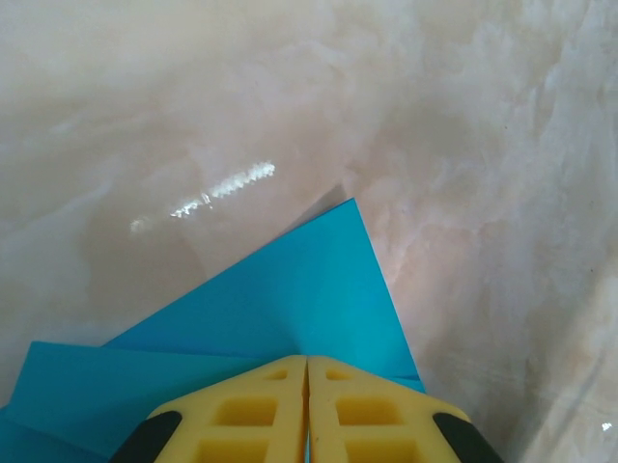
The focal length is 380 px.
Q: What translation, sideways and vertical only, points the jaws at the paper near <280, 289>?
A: 0.6cm to the left, then 2.0cm up
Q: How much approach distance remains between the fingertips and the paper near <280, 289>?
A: 0.7cm
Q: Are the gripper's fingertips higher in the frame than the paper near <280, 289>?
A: no
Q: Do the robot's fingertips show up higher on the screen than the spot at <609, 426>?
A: yes
